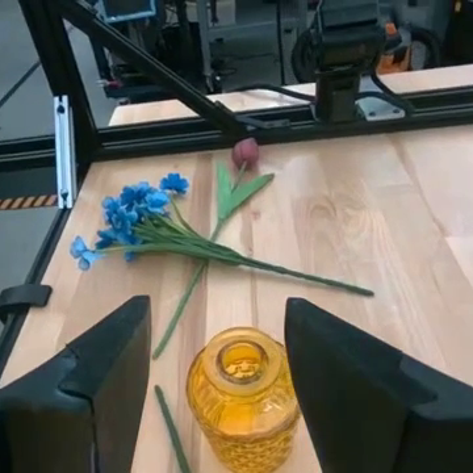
Suppose someone stood far beyond both objects, looking straight back toward the camera. Which would be nearer to them, the green stem at pixel x=159, y=393 or the yellow vase at pixel x=241, y=394?
The green stem

If this photo were rotated a quarter turn anticlockwise, which part would the green stem at pixel x=159, y=393 end up in, bottom or top?
Bottom

If a box is put right beside the yellow vase at pixel x=241, y=394 on its right-hand side in the picture, is it horizontally closer to the green stem at pixel x=159, y=393 than the yellow vase at pixel x=241, y=394 is?
No

